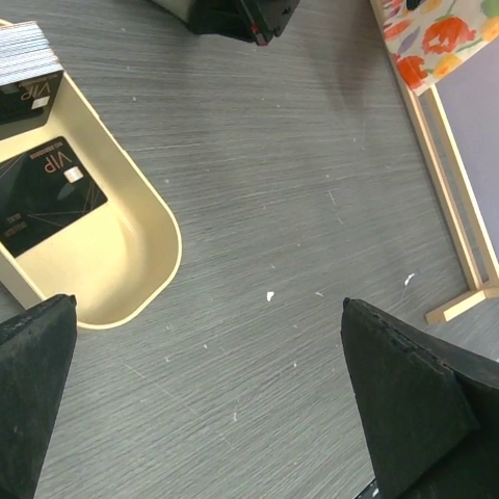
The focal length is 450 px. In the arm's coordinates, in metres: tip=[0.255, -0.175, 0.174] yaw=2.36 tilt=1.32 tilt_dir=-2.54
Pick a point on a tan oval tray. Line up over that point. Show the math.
Tan oval tray: at (140, 292)
Going straight down, the gripper lands at: (52, 362)
Gap right in the picture ≈ 0.041 m
Gap up in the picture ≈ 0.044 m
Picture right, in the arm's axes = (cos(yaw), sin(yaw)) = (cos(2.36), sin(2.36)) = (-0.710, 0.704)
Picture up, in the arm's axes = (-sin(yaw), cos(yaw)) = (-0.704, -0.710)
Move = gap right × picture right + gap up × picture up = 0.041 × (-0.710, 0.704) + 0.044 × (-0.704, -0.710) = (-0.060, -0.002) m
Target = tip + move = (0.255, -0.175) + (-0.060, -0.002) = (0.195, -0.177) m
Distance to move = √((-0.060)² + (-0.002)²) = 0.060 m
Lined up before the move (within 0.02 m)? 0.060 ≥ 0.02, so no
